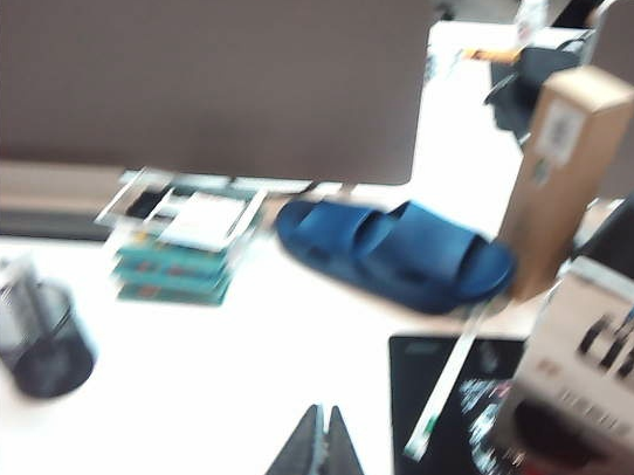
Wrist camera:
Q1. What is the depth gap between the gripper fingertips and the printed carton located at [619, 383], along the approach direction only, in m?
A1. 0.210 meters

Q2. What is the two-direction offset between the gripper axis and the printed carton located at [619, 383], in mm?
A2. 185 millimeters right, 232 millimeters down

